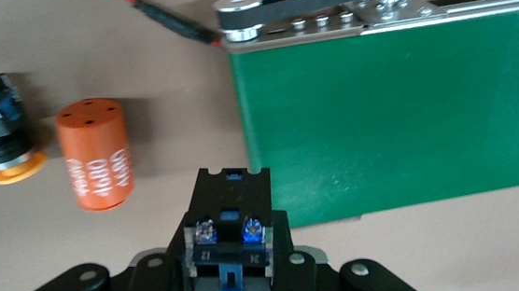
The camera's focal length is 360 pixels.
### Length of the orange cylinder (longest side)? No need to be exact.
9 cm

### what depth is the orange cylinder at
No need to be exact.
26 cm

